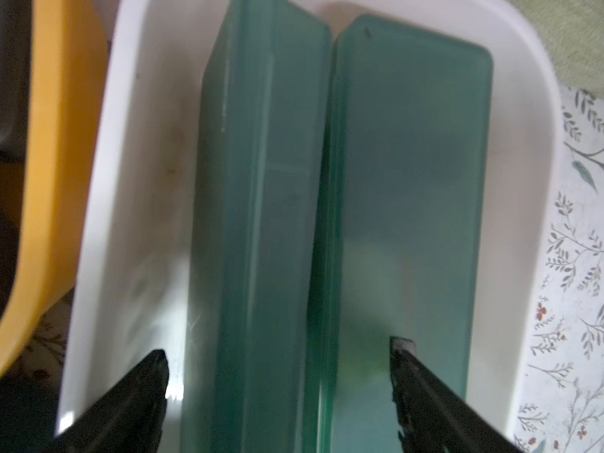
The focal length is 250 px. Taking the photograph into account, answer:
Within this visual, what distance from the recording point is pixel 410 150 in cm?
10.2

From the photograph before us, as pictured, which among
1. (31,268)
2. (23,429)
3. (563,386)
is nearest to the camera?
(31,268)

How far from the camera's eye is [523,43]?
107mm

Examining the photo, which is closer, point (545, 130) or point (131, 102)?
point (131, 102)

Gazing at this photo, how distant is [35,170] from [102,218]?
0.061ft

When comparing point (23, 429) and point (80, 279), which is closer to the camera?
point (80, 279)

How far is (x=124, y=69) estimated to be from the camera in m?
0.060

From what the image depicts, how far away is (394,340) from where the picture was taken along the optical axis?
10.1 centimetres

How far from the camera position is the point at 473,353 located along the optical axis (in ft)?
0.430

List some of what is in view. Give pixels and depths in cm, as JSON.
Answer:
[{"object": "green case", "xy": [257, 196], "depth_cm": 7.1}]

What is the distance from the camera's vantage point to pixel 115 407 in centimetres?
6.5

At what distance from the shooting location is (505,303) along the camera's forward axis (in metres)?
0.123

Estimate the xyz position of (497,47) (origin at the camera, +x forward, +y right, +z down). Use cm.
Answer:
(11.0, 7.9, -6.8)

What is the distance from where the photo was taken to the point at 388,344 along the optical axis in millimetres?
104

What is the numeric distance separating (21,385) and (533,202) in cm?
23.3

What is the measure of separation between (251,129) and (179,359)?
116 mm

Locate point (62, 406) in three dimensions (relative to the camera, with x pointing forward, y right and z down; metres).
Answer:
(0.062, -0.063, 0.044)

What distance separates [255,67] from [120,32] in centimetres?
3.5
